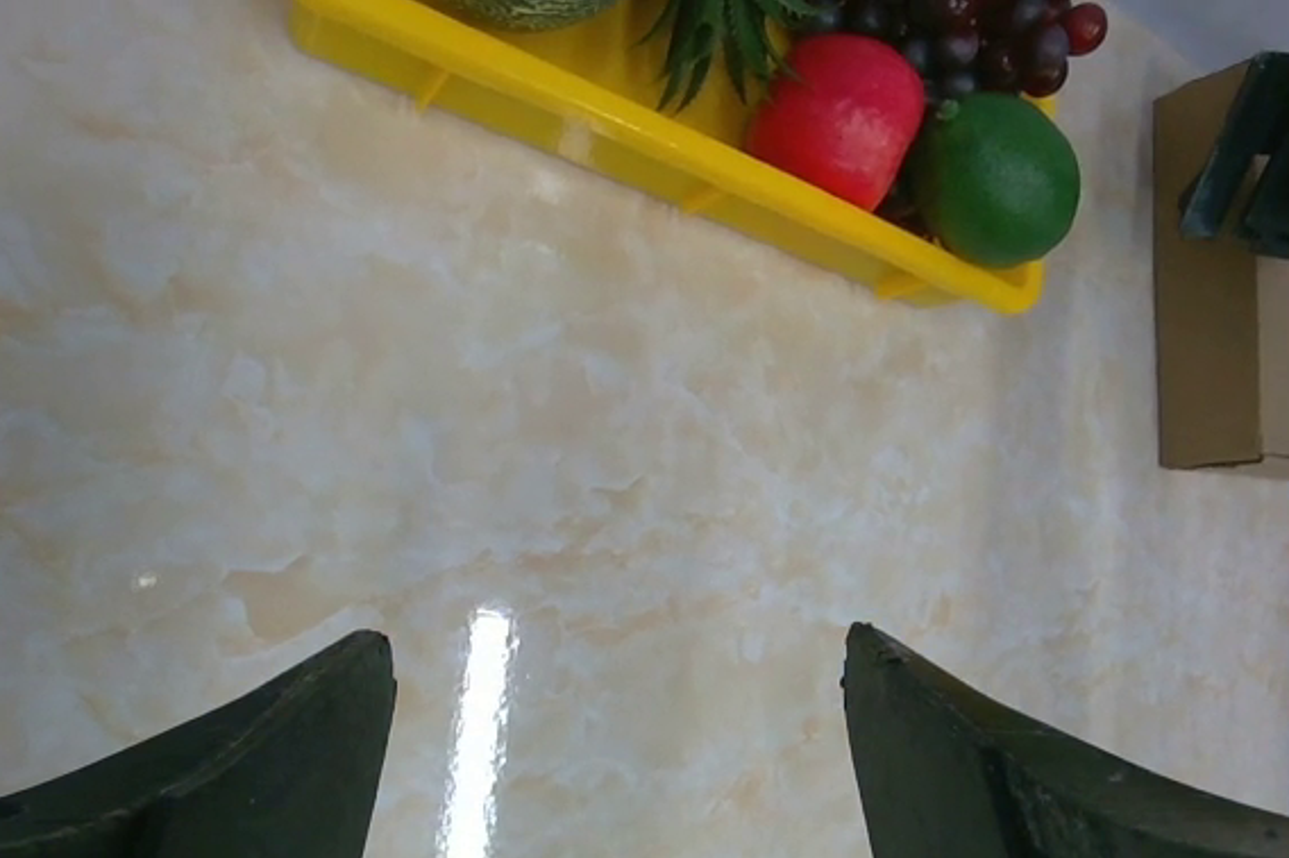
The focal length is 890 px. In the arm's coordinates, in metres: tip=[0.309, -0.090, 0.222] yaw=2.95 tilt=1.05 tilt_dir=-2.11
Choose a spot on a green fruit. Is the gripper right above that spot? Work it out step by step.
Green fruit: pixel (997, 173)
Going straight down, the gripper lands at: (328, 629)
Offset right in the image ~ 0.242 m
Offset up in the image ~ 0.188 m
Image right, in the arm's axes = (cos(yaw), sin(yaw)) = (cos(2.95), sin(2.95)) = (-0.982, 0.190)
Image up, in the arm's axes = (-sin(yaw), cos(yaw)) = (-0.190, -0.982)
Move = offset right * image right + offset up * image up = 0.242 * (-0.982, 0.190) + 0.188 * (-0.190, -0.982) = (-0.273, -0.139) m
New position = tip + move = (0.309, -0.090) + (-0.273, -0.139) = (0.036, -0.229) m
Length of the move = sqrt((-0.273)**2 + (-0.139)**2) = 0.306 m
Lined up (within 0.02 m)? 0.306 >= 0.02, so no
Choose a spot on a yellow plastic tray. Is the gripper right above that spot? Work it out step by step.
Yellow plastic tray: pixel (575, 91)
Going straight down, the gripper lands at: (328, 629)
Offset right in the image ~ 0.063 m
Offset up in the image ~ 0.189 m
Image right, in the arm's axes = (cos(yaw), sin(yaw)) = (cos(2.95), sin(2.95)) = (-0.982, 0.190)
Image up, in the arm's axes = (-sin(yaw), cos(yaw)) = (-0.190, -0.982)
Move = offset right * image right + offset up * image up = 0.063 * (-0.982, 0.190) + 0.189 * (-0.190, -0.982) = (-0.098, -0.174) m
New position = tip + move = (0.309, -0.090) + (-0.098, -0.174) = (0.211, -0.264) m
Length of the move = sqrt((-0.098)**2 + (-0.174)**2) = 0.200 m
Lined up (within 0.02 m)? 0.200 >= 0.02, so no
